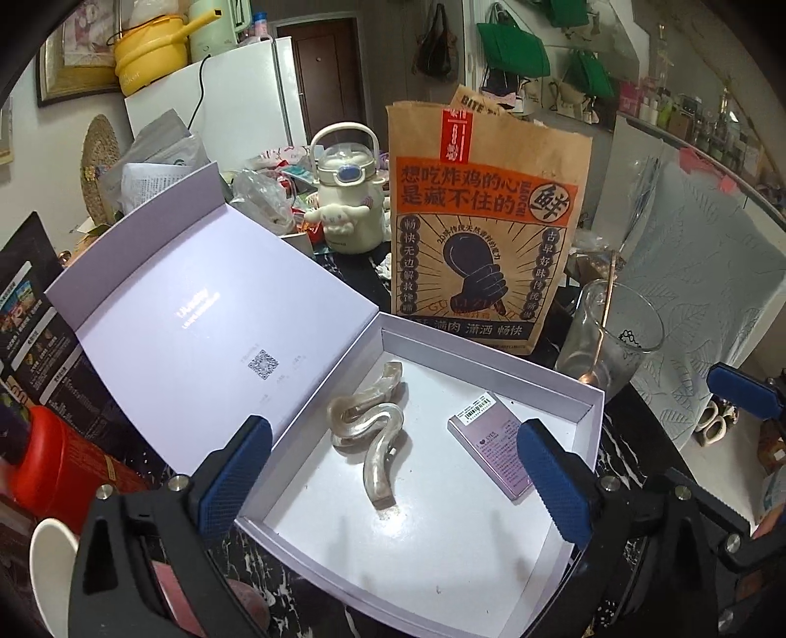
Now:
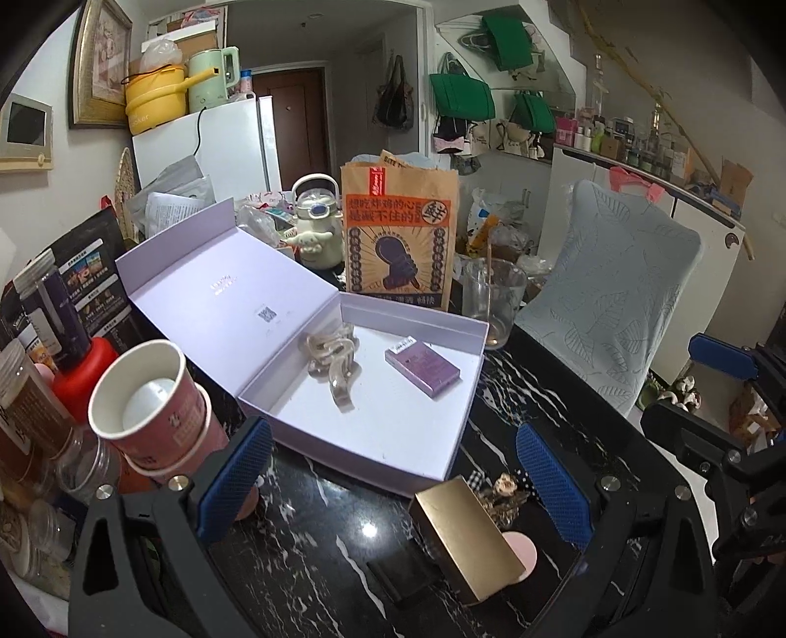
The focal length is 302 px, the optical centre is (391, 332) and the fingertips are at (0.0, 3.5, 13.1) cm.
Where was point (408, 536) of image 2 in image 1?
out of view
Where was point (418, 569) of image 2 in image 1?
out of view
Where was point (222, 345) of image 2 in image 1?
[192, 422]
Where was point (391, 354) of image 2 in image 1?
[458, 424]
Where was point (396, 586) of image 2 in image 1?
out of view
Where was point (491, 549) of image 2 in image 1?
out of view
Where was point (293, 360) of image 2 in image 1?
[304, 435]
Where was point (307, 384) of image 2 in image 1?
[328, 466]
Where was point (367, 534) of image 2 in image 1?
out of view
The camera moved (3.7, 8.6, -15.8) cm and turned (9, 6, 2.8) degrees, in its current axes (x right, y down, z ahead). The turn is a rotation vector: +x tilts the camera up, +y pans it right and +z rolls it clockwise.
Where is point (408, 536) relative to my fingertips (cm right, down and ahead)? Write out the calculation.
In image 1: out of view, so can't triangulate
Depth ≈ 22.8 cm
Right of the camera ≈ 1.5 cm
Down from the camera ≈ 18.5 cm
Offset = (right, down, depth) − fingertips = (1.5, 18.5, 22.8) − (0.0, 3.5, 13.1) = (1.5, 15.0, 9.7) cm
Is that point where the fingertips would close? no
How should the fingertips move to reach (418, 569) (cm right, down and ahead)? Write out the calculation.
In image 1: out of view, so can't triangulate
Depth ≈ 17.8 cm
Right of the camera ≈ 2.0 cm
Down from the camera ≈ 18.1 cm
Offset = (right, down, depth) − fingertips = (2.0, 18.1, 17.8) − (0.0, 3.5, 13.1) = (2.0, 14.6, 4.7) cm
Is that point where the fingertips would close? no
